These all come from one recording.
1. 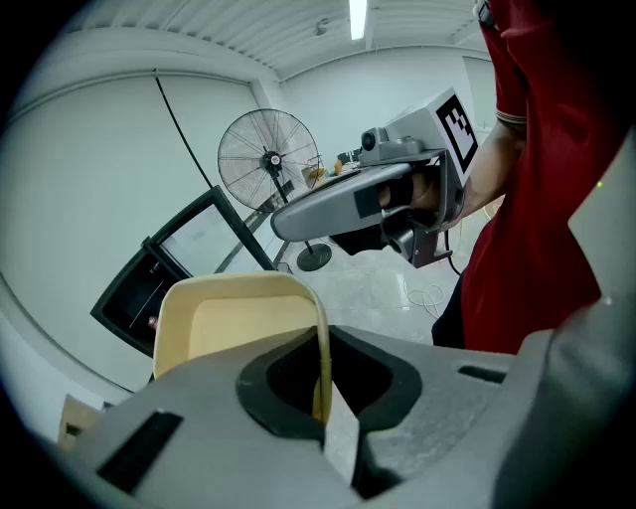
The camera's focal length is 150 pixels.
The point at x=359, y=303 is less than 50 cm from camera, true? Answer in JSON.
{"estimate": false}
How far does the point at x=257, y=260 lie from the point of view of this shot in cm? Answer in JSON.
{"estimate_cm": 58.5}
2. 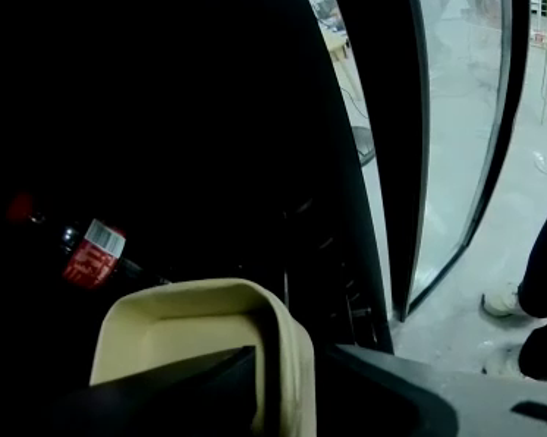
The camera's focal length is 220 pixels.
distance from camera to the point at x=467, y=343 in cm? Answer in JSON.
{"estimate_cm": 49.4}
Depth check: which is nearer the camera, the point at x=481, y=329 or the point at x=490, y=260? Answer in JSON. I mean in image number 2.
{"estimate": "point at x=481, y=329"}
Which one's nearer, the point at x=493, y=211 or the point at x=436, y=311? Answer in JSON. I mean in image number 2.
{"estimate": "point at x=436, y=311"}
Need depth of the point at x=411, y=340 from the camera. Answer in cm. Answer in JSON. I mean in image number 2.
{"estimate_cm": 58.5}
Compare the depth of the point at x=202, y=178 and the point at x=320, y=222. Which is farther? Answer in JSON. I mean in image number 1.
{"estimate": "point at x=202, y=178"}
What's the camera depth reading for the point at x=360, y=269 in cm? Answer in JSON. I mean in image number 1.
{"estimate_cm": 134.5}
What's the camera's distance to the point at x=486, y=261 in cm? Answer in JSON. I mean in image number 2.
{"estimate_cm": 61.2}
